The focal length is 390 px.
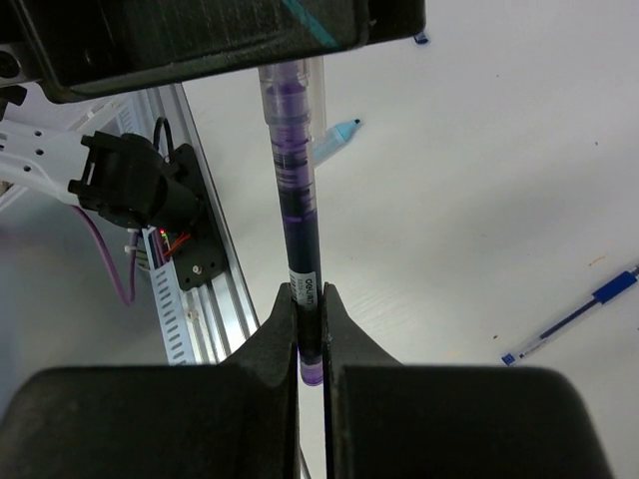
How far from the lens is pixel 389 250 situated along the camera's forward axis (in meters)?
0.379

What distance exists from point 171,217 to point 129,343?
7.24 inches

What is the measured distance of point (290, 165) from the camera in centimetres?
9.4

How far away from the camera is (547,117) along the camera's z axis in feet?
1.132

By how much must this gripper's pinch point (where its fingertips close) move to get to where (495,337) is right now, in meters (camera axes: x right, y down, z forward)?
(0.149, 0.060, 0.171)

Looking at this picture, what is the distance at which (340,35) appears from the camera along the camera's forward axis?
2.40 inches

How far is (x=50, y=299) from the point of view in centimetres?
59.7

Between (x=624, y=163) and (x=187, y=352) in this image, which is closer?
(x=624, y=163)

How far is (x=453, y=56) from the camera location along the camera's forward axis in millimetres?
400

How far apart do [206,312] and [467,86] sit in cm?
37.4

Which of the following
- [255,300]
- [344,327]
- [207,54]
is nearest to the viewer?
[207,54]

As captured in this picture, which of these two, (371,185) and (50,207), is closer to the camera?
(371,185)

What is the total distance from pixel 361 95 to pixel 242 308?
0.901ft

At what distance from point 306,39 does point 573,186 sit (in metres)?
0.337

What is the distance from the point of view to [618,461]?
269 millimetres

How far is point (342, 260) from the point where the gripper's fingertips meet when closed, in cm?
25.1

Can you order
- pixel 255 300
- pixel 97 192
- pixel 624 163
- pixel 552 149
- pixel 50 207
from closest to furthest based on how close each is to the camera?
1. pixel 624 163
2. pixel 552 149
3. pixel 97 192
4. pixel 255 300
5. pixel 50 207

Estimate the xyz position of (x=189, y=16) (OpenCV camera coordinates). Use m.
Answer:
(-0.025, -0.044, 0.076)

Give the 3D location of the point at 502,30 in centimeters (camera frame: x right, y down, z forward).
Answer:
(18.4, -20.9, 38.4)

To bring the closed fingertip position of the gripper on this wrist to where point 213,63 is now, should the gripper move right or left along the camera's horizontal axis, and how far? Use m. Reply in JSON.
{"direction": "left", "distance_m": 0.019}

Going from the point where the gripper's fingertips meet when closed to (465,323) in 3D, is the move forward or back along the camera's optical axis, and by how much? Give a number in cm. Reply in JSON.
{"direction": "forward", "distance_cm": 18.4}

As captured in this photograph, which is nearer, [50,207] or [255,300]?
[255,300]

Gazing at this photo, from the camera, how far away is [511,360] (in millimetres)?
307

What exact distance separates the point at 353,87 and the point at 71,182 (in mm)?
308

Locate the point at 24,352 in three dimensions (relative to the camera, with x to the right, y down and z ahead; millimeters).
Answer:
(-451, 173, 593)

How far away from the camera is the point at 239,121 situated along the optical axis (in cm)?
51.4
